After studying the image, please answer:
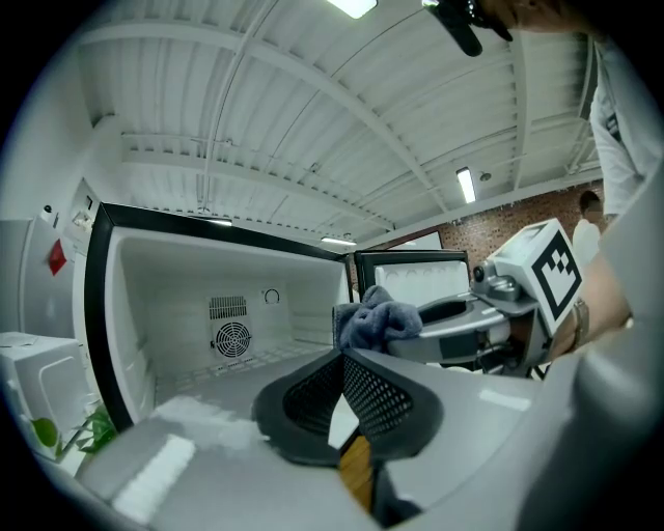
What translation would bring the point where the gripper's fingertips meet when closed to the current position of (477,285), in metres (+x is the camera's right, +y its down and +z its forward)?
(0.146, -0.036, 0.028)

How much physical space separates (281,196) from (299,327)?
2.769 meters

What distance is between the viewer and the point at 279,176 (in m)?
2.120

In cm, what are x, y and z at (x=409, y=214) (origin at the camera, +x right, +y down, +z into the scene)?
(173.6, -136.4, 350.0)

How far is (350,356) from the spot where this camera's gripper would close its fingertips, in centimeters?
1.7

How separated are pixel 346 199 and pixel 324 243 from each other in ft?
4.805

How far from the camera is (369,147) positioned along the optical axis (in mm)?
1732

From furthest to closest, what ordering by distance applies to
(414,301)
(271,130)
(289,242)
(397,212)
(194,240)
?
(397,212), (271,130), (414,301), (289,242), (194,240)

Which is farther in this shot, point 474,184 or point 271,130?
point 474,184

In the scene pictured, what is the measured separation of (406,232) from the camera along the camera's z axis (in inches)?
151.55

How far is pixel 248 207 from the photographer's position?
275.8 cm

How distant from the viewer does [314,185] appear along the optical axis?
2.441 meters

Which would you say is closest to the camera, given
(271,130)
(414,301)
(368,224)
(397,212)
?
(414,301)

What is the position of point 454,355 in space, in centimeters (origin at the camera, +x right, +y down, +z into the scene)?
(9.2, 6.7, 9.7)

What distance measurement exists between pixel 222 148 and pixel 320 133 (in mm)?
1219

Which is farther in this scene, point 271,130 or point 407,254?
point 271,130

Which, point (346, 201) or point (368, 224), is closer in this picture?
point (346, 201)

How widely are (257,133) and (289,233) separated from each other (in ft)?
8.549

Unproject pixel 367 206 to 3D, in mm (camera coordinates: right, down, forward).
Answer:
(651, -1379, 3239)

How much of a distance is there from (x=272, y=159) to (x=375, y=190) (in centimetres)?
183.3

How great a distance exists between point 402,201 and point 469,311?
3377mm

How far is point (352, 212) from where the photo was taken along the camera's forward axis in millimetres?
3166

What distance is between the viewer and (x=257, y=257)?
208 mm

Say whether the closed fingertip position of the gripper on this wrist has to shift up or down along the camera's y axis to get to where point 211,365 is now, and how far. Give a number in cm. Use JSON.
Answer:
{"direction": "down", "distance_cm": 14.9}

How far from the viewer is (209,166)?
4.784 feet

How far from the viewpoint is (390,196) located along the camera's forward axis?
2.864 metres

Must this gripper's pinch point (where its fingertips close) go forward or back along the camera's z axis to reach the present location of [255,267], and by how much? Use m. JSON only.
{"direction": "forward", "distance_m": 0.154}
